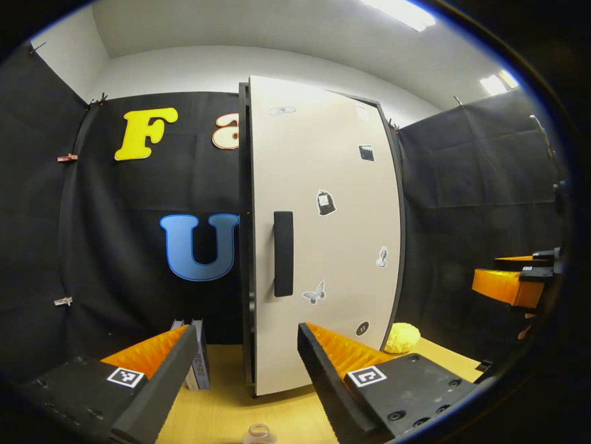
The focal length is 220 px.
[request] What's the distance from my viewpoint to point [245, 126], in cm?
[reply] I'd estimate 40 centimetres.
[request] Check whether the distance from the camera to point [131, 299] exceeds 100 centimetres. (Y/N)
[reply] N
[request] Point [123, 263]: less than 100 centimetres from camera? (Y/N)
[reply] Y
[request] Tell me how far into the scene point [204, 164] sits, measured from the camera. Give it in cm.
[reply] Roughly 79 centimetres.
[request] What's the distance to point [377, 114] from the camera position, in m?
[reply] Approximately 0.48 metres.
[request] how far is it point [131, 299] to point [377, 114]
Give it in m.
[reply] Around 1.13 metres.
